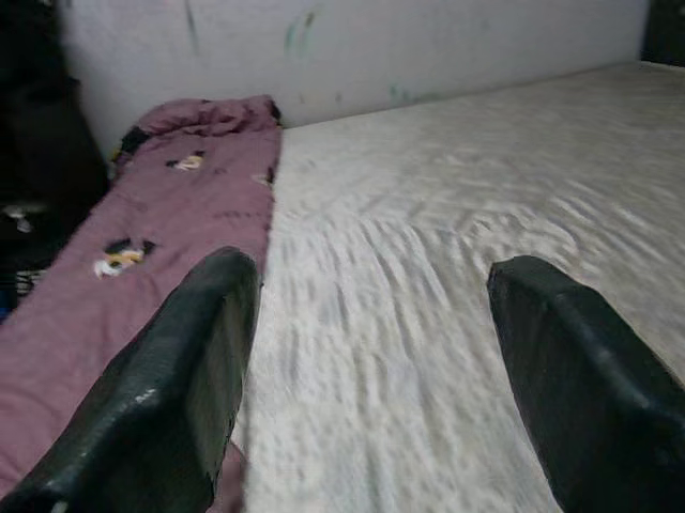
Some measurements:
Operator: How far off is pixel (257, 150) from whoever took this picture? Tell me briefly.
Robot: Looks like 46.4 inches.
Operator: What depth would a depth sensor at the camera report for the blanket at (162, 214)? Tell me briefly.
Robot: Approximately 36.5 inches.
Operator: What's the depth to pixel (276, 302)? Tell me briefly.
Robot: Approximately 25.0 inches.
Operator: Judging from the image, how far is the blanket at (162, 214) from pixel (261, 434)? Tell me briefly.
Robot: roughly 24.8 inches
